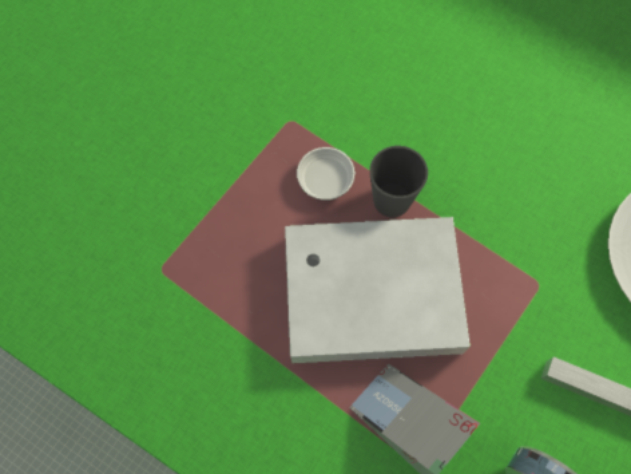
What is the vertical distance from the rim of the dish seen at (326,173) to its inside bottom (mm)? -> 15
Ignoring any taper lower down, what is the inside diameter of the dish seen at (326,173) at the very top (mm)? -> 71
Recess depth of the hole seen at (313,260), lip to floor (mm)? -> 21
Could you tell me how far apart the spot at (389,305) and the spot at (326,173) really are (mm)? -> 207
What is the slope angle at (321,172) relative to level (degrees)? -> 0
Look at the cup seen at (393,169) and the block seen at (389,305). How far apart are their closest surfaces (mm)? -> 15
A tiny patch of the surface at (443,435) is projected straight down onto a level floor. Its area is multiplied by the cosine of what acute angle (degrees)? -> 37
